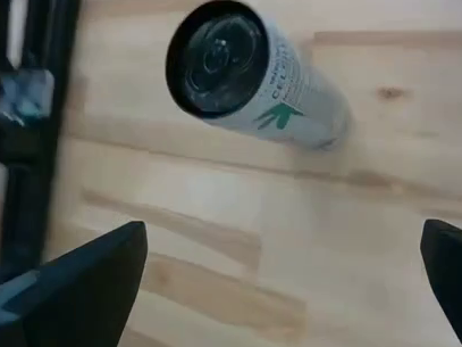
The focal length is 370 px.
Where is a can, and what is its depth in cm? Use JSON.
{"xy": [248, 77], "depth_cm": 15.7}
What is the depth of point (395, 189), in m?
0.270
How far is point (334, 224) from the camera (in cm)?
28.9
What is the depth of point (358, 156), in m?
0.283
